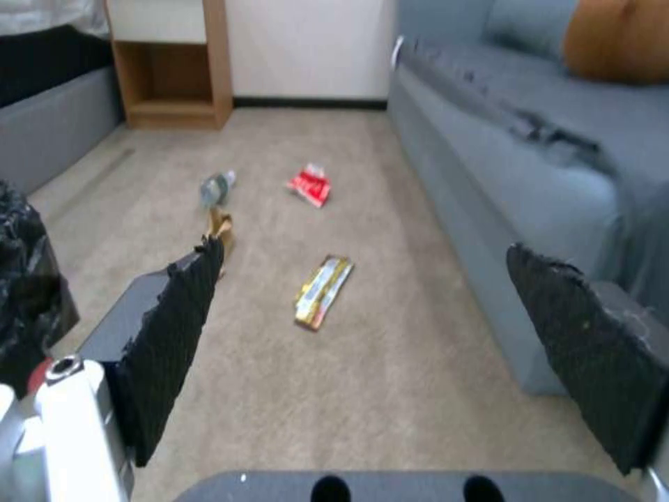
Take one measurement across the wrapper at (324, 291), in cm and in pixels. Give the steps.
True span ≈ 7.2 cm
Opposite edges: (306, 281), (335, 298)
Apparent span = √((335 − 306)² + (298 − 281)²) = 34 px
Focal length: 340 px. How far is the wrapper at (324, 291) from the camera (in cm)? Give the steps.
Distance = focal length × true span / apparent span = 340 × 7.2 / 34 = 72.0 cm
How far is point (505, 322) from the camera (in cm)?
61.3
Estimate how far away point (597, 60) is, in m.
0.811
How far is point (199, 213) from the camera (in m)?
0.976
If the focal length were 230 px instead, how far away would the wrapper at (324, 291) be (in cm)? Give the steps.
Distance = focal length × true span / apparent span = 230 × 7.2 / 34 = 48.7 cm
